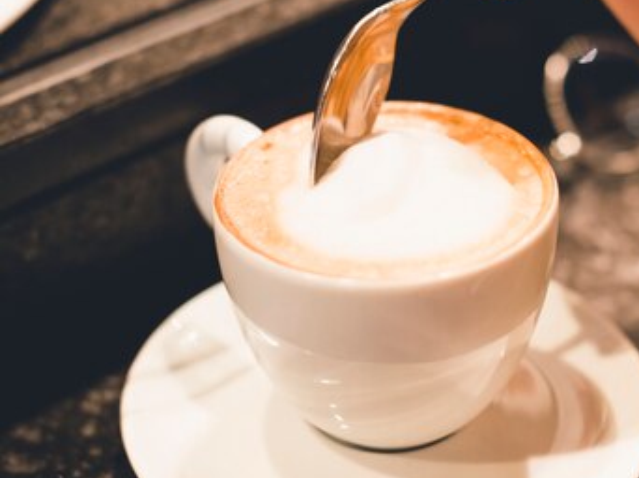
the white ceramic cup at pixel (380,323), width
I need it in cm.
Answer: 9.1 cm.
